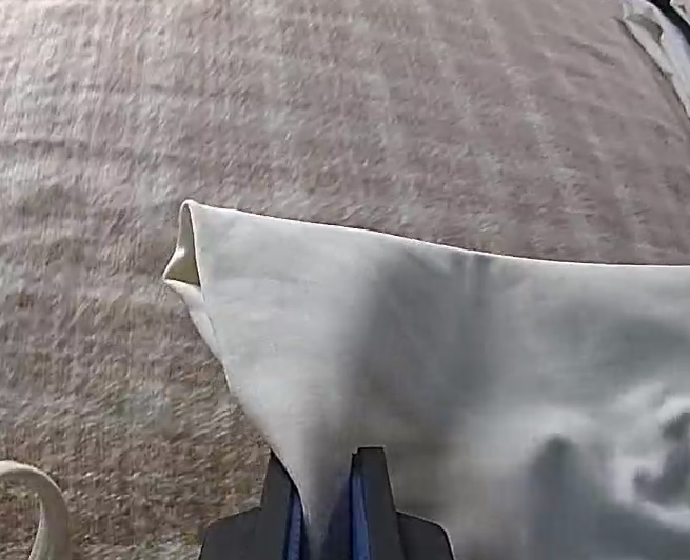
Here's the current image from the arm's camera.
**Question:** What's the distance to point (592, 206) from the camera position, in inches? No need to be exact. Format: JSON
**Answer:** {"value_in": 12}

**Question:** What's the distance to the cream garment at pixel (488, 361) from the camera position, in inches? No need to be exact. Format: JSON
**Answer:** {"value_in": 7}

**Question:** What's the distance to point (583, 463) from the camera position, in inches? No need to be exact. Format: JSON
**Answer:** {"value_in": 7}

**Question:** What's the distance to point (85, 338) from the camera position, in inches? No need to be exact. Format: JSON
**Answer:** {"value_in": 7}

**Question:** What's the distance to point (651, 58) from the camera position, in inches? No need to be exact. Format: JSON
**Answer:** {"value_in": 19}

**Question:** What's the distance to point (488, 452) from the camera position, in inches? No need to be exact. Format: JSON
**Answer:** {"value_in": 6}

